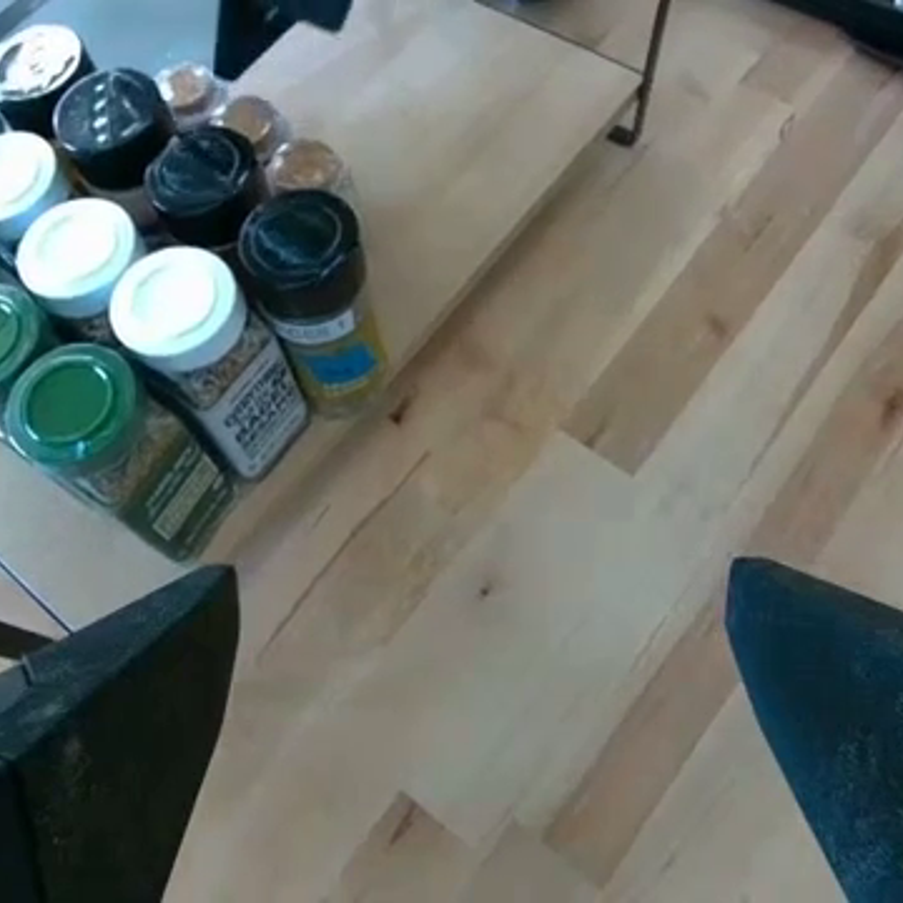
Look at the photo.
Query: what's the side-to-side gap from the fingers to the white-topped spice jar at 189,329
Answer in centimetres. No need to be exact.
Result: left: 8 centimetres
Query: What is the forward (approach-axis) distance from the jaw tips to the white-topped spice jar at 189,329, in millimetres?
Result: 174 millimetres
